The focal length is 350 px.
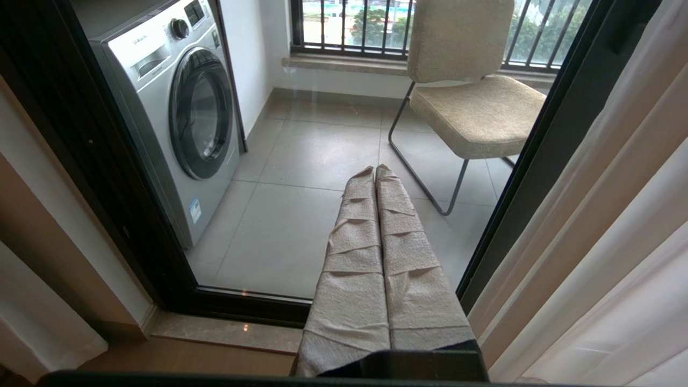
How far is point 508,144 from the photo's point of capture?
130.3 cm

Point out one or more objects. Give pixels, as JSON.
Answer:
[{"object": "washing machine", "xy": [172, 108]}]

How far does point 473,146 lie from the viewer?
127.5cm

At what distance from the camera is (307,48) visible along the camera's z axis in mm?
2187

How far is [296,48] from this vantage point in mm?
2183
